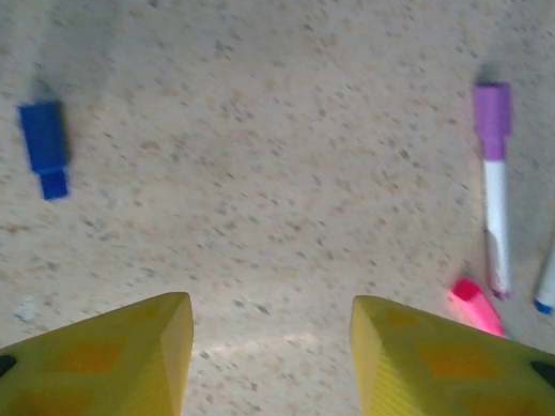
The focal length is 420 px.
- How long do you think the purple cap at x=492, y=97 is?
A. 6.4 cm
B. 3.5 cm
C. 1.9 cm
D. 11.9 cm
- B
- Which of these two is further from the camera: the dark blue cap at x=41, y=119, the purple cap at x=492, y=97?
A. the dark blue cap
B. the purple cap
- B
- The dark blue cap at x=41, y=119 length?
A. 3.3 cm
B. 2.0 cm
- A
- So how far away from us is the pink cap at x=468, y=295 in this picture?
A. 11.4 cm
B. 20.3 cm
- B
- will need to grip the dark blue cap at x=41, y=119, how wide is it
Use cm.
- 1.2 cm
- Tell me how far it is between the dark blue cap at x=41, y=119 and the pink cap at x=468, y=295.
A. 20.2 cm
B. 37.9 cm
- A
